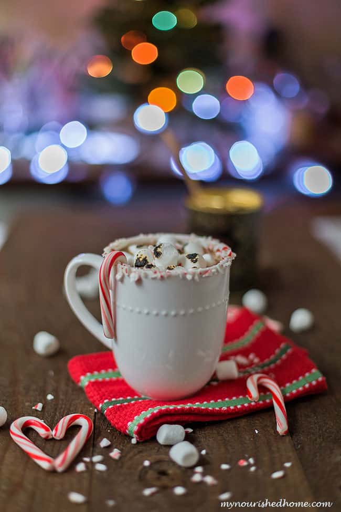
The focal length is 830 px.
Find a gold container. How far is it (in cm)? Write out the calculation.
Position in the image: (230, 226)
Endpoints: (212, 188), (254, 283)
Apparent size = √((254 - 212)² + (283 - 188)²) = 104 px
True size ≈ 10.8 cm
Distance = focal length · true size / apparent size = 830 · 10.8 / 104 = 86.2 cm
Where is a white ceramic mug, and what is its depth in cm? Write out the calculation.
Position in the image: (160, 320)
Endpoints: (94, 254), (212, 374)
Apparent size = √((212 - 94)² + (374 - 254)²) = 168 px
True size ≈ 12.1 cm
Distance = focal length · true size / apparent size = 830 · 12.1 / 168 = 59.8 cm
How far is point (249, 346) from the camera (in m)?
0.708
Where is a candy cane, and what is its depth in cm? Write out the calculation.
Position in the image: (106, 290)
Endpoints: (105, 336), (113, 250)
Apparent size = √((113 - 105)² + (336 - 250)²) = 86 px
True size ≈ 6.2 cm
Distance = focal length · true size / apparent size = 830 · 6.2 / 86 = 59.8 cm
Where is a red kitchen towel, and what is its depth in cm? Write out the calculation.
Position in the image: (215, 392)
Endpoints: (91, 400), (309, 361)
Apparent size = √((309 - 91)² + (400 - 361)²) = 221 px
True size ≈ 17.2 cm
Distance = focal length · true size / apparent size = 830 · 17.2 / 221 = 64.6 cm
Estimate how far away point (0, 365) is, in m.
0.682
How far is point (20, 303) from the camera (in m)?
0.817
